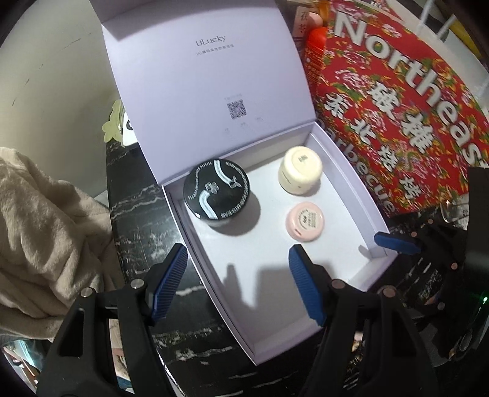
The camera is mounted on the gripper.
Any idea how far the round pale-pink compact located at x=304, y=223 is from the black-lidded jar located at x=216, y=188 (inches)? ~4.6 inches
Determine whether the black-lidded jar is narrower than 1.3 inches. Answer yes or no. no
I want to know how far the round pale-pink compact is from the camera. I need it in inches. Roughly 8.6 inches.
Quick one: depth of the black-lidded jar (inches)? 7.2 inches from the camera.
